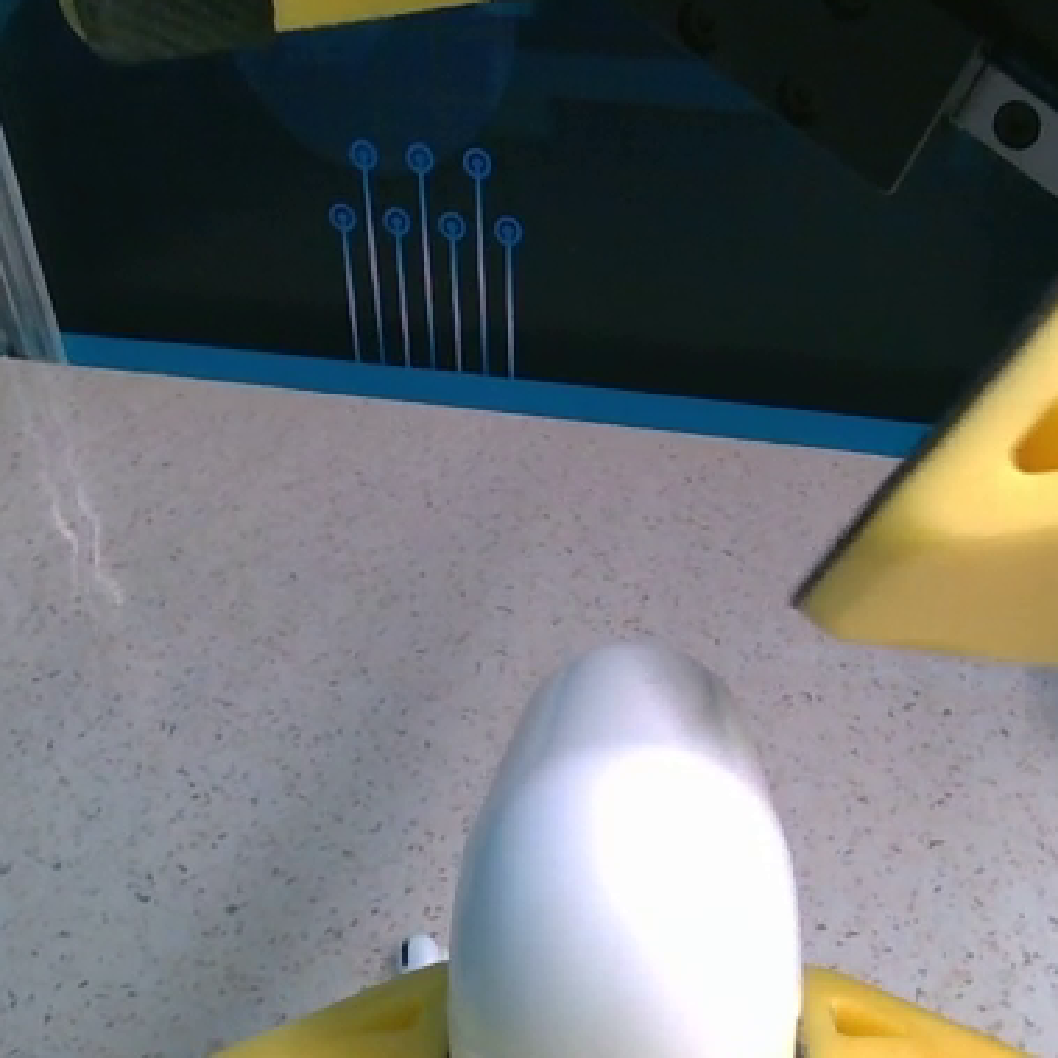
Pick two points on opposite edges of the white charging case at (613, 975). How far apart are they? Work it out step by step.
Actual size ≈ 2.0 cm
Opposite edges: (450, 975), (799, 975)
Apparent size = 799 − 450 = 349 px
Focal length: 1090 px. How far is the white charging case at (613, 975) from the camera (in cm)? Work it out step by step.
Depth = focal length × actual size ÷ apparent size = 1090 × 2.0 ÷ 349 = 6.2 cm
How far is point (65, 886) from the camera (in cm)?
36.6
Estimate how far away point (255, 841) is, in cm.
38.4
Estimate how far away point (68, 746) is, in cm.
42.2
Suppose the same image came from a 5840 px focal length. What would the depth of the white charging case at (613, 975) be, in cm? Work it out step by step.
Depth = focal length × actual size ÷ apparent size = 5840 × 2.0 ÷ 349 = 33.5 cm
